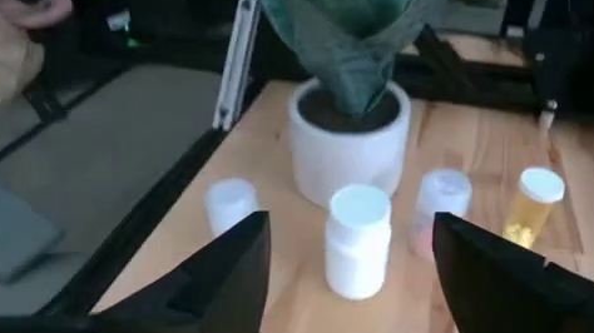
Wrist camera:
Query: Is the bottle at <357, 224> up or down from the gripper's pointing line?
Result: For pointing at the bottle at <357, 224>, the required vertical shift in gripper coordinates is down.
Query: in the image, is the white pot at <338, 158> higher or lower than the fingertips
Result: The white pot at <338, 158> is higher in the image.
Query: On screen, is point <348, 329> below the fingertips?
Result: Yes.
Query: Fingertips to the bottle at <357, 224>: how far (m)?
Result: 0.118 meters.
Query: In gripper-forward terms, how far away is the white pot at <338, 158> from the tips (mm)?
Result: The white pot at <338, 158>: 177 millimeters.
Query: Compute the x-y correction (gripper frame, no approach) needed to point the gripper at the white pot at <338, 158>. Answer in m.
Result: Move the gripper 0.003 meters right and 0.048 meters down.
